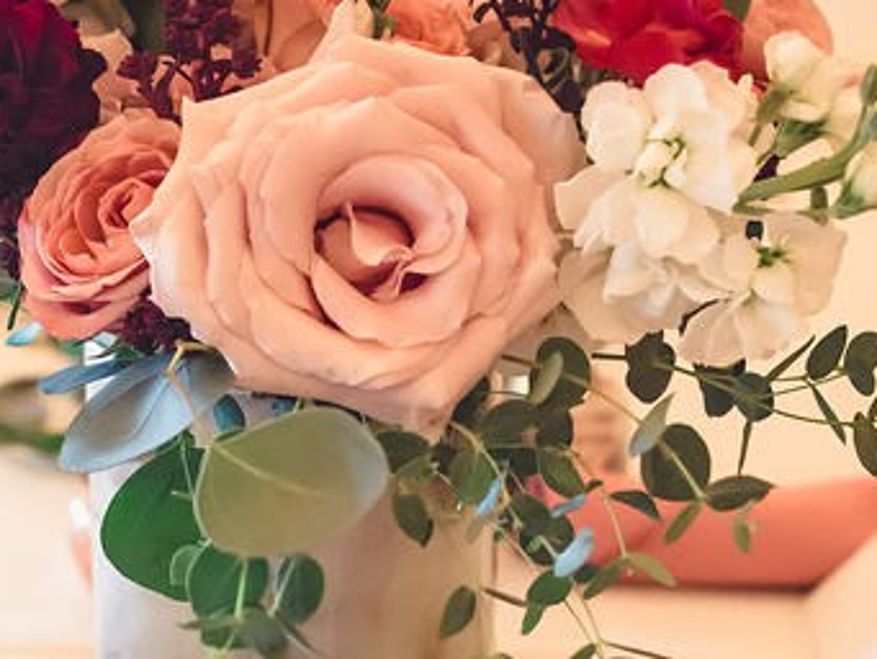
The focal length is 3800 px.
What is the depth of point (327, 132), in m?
0.969
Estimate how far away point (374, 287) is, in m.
0.977
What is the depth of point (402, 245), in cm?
97.6
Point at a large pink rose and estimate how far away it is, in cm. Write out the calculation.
Pixel: (363, 227)
Endpoints: (153, 279), (579, 160)
Apparent span = sqrt((579 - 153)^2 + (279 - 160)^2) = 442 px
Physical span: about 11.3 cm
Distance from the camera = focal length * physical span / apparent span = 3800 * 11.3 / 442 = 97.1 cm
